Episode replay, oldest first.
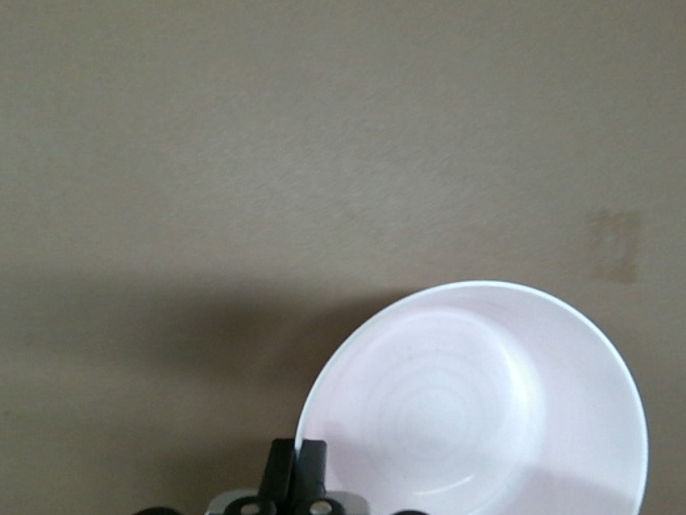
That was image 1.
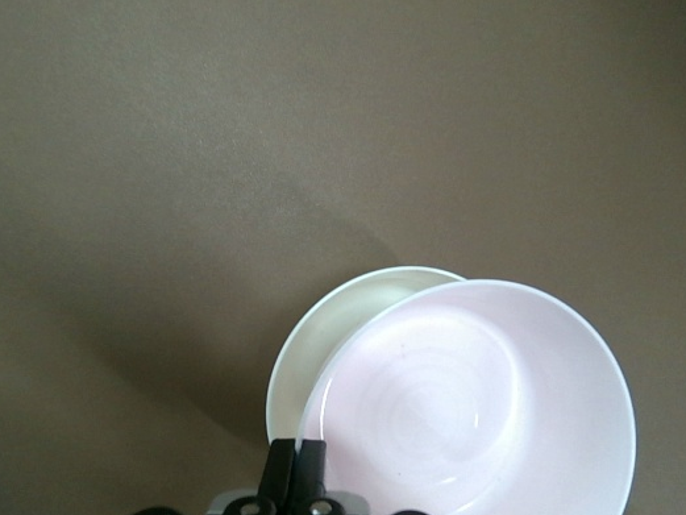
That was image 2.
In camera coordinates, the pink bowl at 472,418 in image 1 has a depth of 8.1in.
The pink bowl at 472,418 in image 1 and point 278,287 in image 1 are 3.7in apart.
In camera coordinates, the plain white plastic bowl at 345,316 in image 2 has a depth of 9.4in.
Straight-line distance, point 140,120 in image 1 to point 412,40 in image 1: 4.3in.
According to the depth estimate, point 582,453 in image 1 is 7.3in from the camera.
